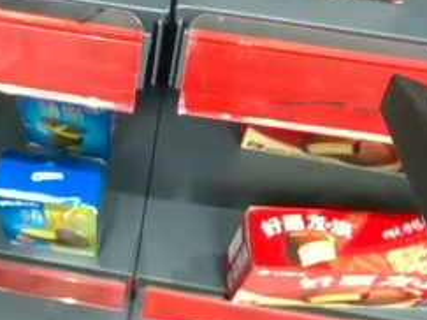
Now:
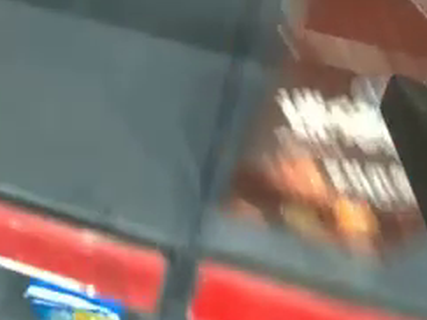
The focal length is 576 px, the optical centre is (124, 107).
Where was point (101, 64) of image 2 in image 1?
out of view
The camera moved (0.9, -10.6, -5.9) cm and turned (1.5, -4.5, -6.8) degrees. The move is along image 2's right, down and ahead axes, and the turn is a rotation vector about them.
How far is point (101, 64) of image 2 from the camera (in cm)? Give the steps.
Same point in image 1: out of view, so can't triangulate
Estimated depth ≈ 37.2 cm
